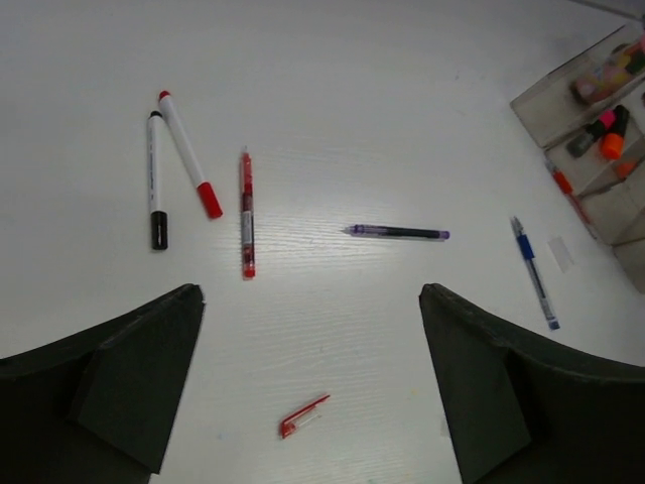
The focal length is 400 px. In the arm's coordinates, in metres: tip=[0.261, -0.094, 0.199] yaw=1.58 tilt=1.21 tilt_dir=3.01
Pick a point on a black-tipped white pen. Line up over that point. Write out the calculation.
Black-tipped white pen: at (157, 216)
Spot straight below the gripper: (239, 333)
Offset right in the image ≈ -0.072 m
Offset up in the image ≈ 0.091 m
Image right, in the arm's axes = (cos(yaw), sin(yaw)) = (cos(1.58), sin(1.58)) = (-0.009, 1.000)
Image up, in the arm's axes = (-sin(yaw), cos(yaw)) = (-1.000, -0.009)
Move = offset right · image right + offset up · image up = -0.072 · (-0.009, 1.000) + 0.091 · (-1.000, -0.009) = (-0.090, -0.073) m
New position = tip + move = (0.261, -0.094) + (-0.090, -0.073) = (0.171, -0.167) m
Length of the move = √((-0.090)² + (-0.073)²) = 0.116 m
Lined up before moving (within 0.02 m)? 0.116 ≥ 0.02, so no
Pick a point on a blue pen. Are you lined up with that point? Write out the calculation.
Blue pen: at (522, 241)
Spot straight below the gripper: (239, 333)
Offset right in the image ≈ 0.321 m
Offset up in the image ≈ 0.112 m
Image right, in the arm's axes = (cos(yaw), sin(yaw)) = (cos(1.58), sin(1.58)) = (-0.009, 1.000)
Image up, in the arm's axes = (-sin(yaw), cos(yaw)) = (-1.000, -0.009)
Move = offset right · image right + offset up · image up = 0.321 · (-0.009, 1.000) + 0.112 · (-1.000, -0.009) = (-0.115, 0.320) m
New position = tip + move = (0.261, -0.094) + (-0.115, 0.320) = (0.146, 0.226) m
Length of the move = √((-0.115)² + 0.320²) = 0.340 m
Lined up (within 0.02 m)? 0.340 ≥ 0.02, so no
